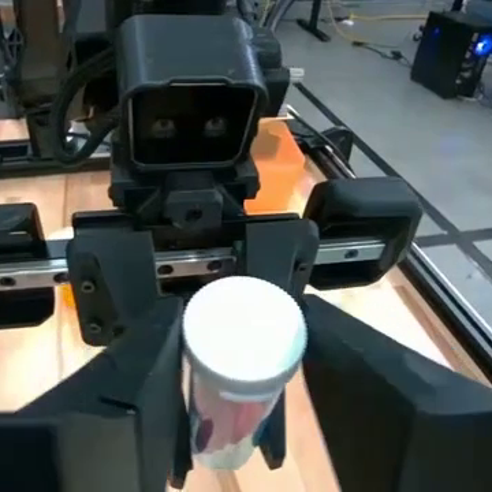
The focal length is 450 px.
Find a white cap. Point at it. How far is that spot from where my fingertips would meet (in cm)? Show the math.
Where the fingertips would meet: at (250, 317), depth ≈ 10.9 cm
White cap: at (245, 330), depth ≈ 9.0 cm
Forward = object depth - fingertip depth = 9.0 - 10.9 = -1.9 cm
Right of the fingertips ≈ -0.3 cm
Down from the fingertips ≈ -0.1 cm
Distance = √(forward² + right² + down²) = √((-1.9)² + (-0.3)² + (-0.1)²) = 1.9 cm
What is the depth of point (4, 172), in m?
0.577
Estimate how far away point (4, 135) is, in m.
0.653
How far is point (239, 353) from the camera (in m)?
0.086
